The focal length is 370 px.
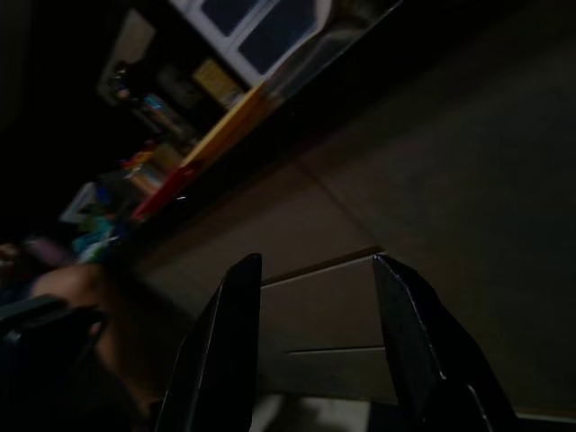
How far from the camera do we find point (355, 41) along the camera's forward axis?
12.11 inches

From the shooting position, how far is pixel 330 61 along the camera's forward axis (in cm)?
32.8

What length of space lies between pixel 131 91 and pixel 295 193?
0.662m

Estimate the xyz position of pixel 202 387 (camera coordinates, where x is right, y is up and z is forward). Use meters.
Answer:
(-0.015, -0.031, 0.063)

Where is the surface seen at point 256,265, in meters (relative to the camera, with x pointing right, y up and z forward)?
(-0.008, -0.015, 0.096)

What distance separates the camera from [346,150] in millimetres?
413

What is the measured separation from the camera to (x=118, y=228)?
92.0cm

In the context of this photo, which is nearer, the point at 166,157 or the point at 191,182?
the point at 191,182

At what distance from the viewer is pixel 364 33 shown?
30.0 centimetres

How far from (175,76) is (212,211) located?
0.467 meters

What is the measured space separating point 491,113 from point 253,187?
11.93 inches

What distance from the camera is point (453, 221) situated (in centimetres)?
43.0

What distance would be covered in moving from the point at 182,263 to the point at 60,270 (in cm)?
33.7

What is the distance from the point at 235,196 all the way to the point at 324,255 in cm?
16.3

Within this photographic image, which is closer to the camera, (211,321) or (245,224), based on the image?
(211,321)

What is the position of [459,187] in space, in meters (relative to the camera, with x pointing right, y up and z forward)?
(0.186, 0.024, 0.394)

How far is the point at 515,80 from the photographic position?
0.993 ft

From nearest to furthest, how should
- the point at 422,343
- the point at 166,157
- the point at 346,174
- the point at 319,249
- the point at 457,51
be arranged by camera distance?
1. the point at 422,343
2. the point at 457,51
3. the point at 346,174
4. the point at 319,249
5. the point at 166,157

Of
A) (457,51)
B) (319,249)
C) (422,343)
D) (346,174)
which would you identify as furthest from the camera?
(319,249)

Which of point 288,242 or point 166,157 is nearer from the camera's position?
point 288,242

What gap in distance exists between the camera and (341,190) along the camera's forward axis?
0.457 metres

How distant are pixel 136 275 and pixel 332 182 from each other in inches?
26.83

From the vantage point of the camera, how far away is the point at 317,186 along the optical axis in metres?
0.467
